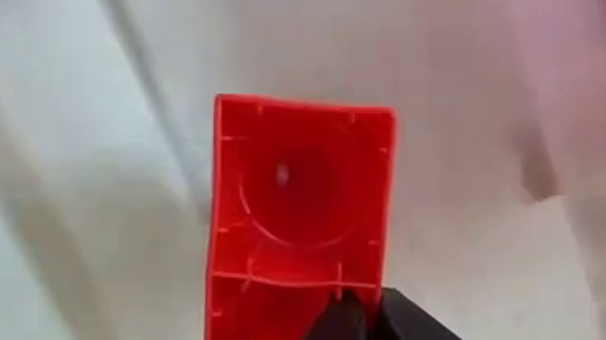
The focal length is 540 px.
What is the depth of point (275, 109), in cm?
9.2
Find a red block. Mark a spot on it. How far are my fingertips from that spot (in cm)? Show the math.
Where the fingertips would meet: pixel (378, 318), depth ≈ 10.9 cm
Red block: pixel (304, 155), depth ≈ 9.8 cm
Forward = object depth - fingertip depth = 9.8 - 10.9 = -1.1 cm
Right of the fingertips ≈ -1.4 cm
Down from the fingertips ≈ -3.2 cm
Total distance = sqrt(forward^2 + right^2 + down^2) = sqrt((-1.1)^2 + (-1.4)^2 + (-3.2)^2) = 3.7 cm
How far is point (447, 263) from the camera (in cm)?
14.3
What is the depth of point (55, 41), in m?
0.123
